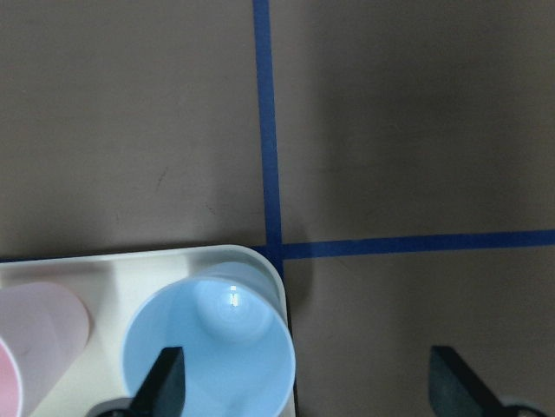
Aligning the TCP with the white cup at pixel column 43, row 319 requires a shift to the left.
The white cup at pixel column 43, row 319 lies ahead of the gripper tips, along the gripper axis, by 5.0 cm.
